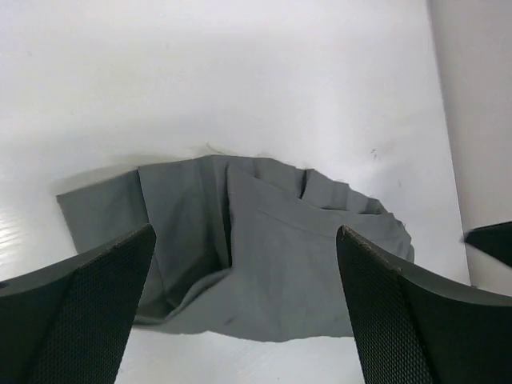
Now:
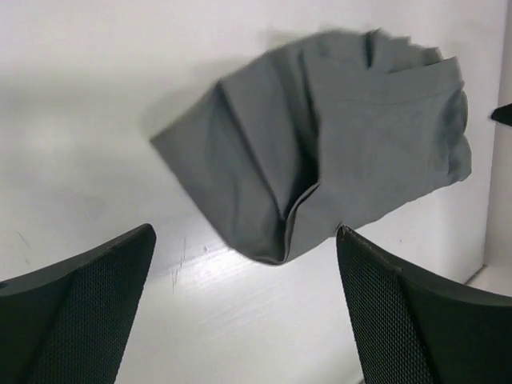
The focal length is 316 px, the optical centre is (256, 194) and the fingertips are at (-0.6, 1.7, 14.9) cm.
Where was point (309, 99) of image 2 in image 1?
[227, 201]
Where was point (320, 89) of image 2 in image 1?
[237, 194]
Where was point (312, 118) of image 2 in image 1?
[227, 218]
